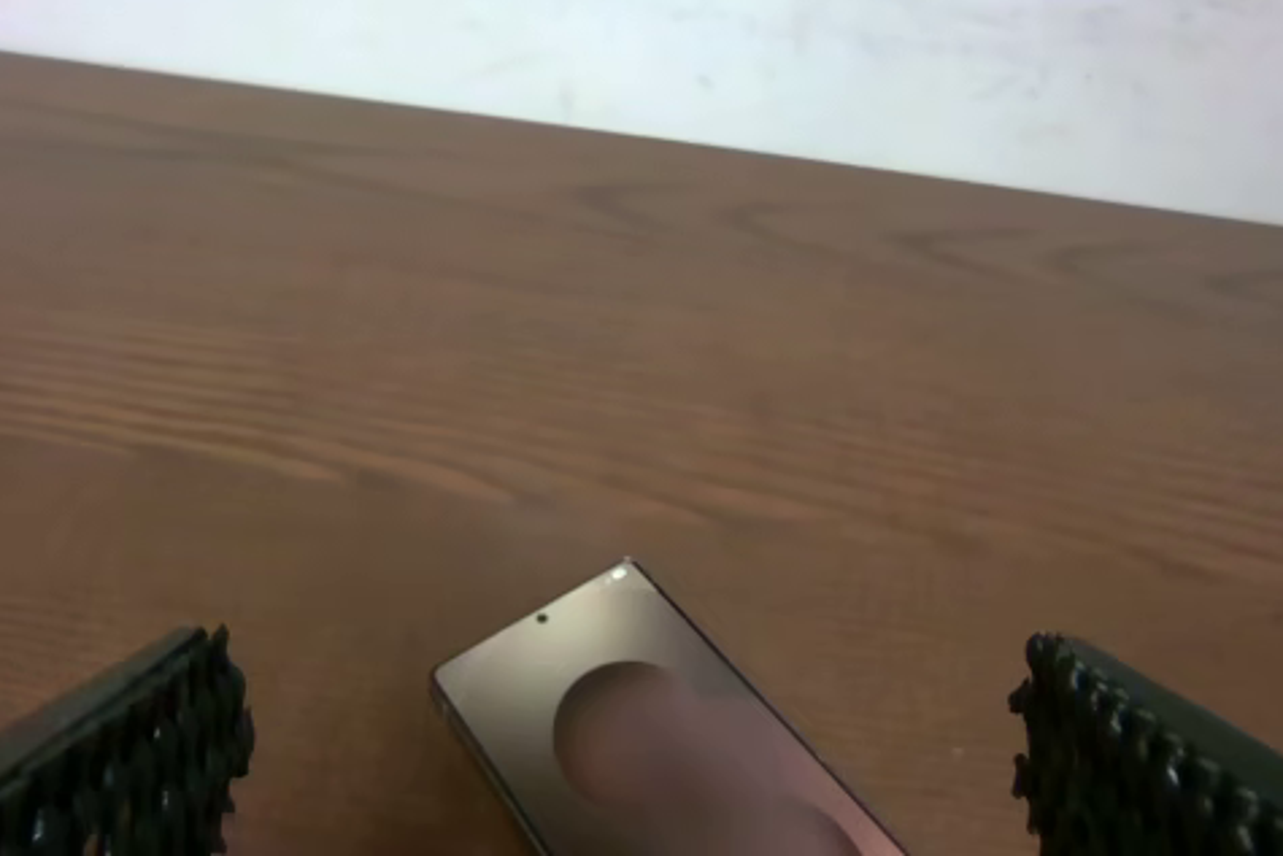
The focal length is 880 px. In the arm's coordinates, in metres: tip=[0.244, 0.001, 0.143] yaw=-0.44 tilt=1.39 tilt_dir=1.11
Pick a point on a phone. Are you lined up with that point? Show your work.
Phone: pixel (638, 757)
Where the gripper would land if lowered straight down: below the picture
Gap right in the picture ≈ 0.018 m
Gap up in the picture ≈ 0.077 m
Picture right, in the arm's axes = (cos(yaw), sin(yaw)) = (cos(-0.44), sin(-0.44)) = (0.905, -0.426)
Picture up, in the arm's axes = (-sin(yaw), cos(yaw)) = (0.426, 0.905)
Move = gap right × picture right + gap up × picture up = 0.018 × (0.905, -0.426) + 0.077 × (0.426, 0.905) = (0.049, 0.062) m
Target = tip + move = (0.244, 0.001) + (0.049, 0.062) = (0.293, 0.063) m
Distance to move = √(0.049² + 0.062²) = 0.079 m
Lined up (within 0.02 m)? 0.079 ≥ 0.02, so no
